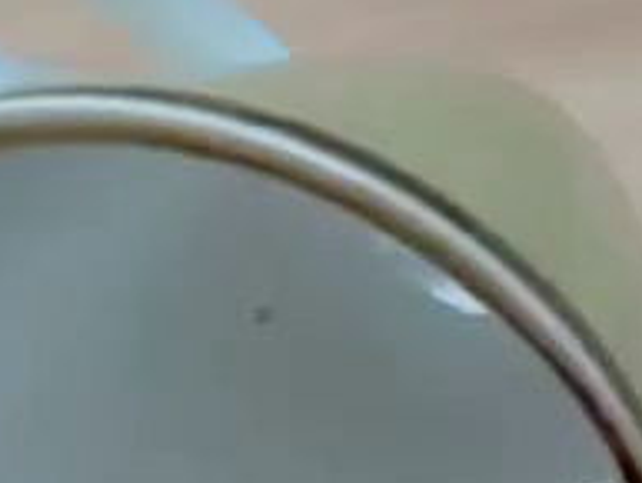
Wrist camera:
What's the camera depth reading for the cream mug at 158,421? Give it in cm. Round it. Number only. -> 13
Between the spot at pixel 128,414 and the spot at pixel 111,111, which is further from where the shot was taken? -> spot at pixel 128,414
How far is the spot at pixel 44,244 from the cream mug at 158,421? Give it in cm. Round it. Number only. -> 2
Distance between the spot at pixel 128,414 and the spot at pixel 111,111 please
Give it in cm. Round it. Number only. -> 4
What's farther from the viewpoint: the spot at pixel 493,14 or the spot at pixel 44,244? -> spot at pixel 493,14
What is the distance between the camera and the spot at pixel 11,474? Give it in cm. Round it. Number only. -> 13
